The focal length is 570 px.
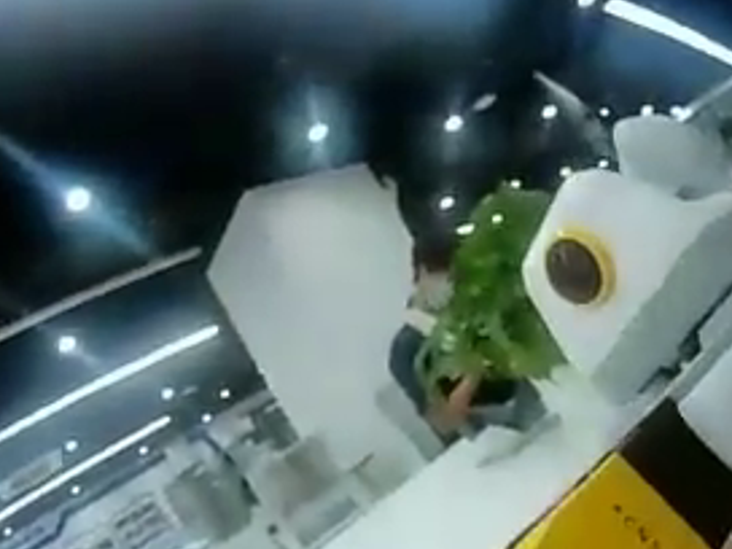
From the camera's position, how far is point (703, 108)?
5301 millimetres

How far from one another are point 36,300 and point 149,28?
84.00 inches

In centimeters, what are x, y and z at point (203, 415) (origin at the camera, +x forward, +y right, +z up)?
(558.7, -170.6, -137.2)

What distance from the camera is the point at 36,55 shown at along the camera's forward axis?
7.369 feet

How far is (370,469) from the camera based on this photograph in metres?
3.104

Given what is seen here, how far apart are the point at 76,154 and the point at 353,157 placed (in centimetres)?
213.2

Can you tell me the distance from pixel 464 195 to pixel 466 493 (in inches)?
166.79

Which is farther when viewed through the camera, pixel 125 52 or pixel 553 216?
pixel 125 52

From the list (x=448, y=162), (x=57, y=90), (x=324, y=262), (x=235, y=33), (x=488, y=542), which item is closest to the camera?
(x=488, y=542)

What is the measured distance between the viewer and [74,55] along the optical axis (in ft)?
7.868

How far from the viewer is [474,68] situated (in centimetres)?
406.0

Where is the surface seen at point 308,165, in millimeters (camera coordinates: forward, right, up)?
(4216, -444, 818)

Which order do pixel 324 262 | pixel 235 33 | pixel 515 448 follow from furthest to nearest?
pixel 324 262 > pixel 235 33 > pixel 515 448

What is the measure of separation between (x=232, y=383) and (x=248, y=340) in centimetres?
173.1

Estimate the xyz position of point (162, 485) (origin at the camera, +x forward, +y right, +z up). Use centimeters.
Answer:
(576.1, -233.8, -220.2)

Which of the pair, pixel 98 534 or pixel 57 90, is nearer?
pixel 57 90

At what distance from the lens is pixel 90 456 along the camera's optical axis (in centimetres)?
533.5

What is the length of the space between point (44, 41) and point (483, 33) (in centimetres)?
279.6

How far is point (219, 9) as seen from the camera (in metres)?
2.679

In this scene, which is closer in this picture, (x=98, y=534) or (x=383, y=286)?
(x=383, y=286)

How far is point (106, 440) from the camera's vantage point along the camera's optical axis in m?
5.384

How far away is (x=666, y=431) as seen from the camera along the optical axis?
0.289 feet

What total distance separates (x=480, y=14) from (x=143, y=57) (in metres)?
2.152
